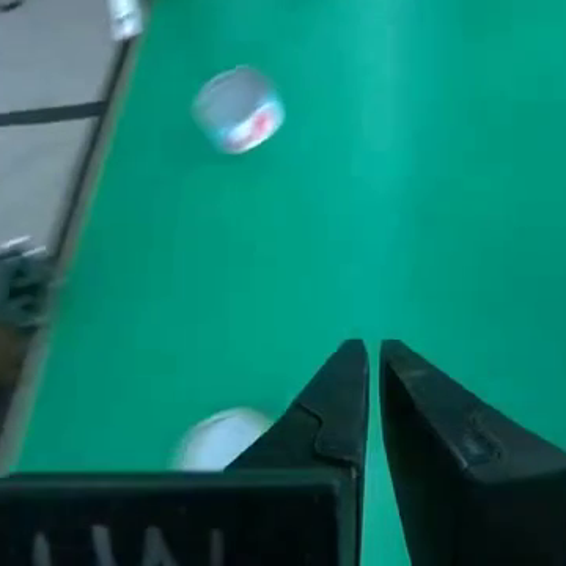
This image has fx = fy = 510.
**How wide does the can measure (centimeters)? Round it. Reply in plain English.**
Just about 7 centimetres.

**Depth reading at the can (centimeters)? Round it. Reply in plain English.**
It's about 44 centimetres away.

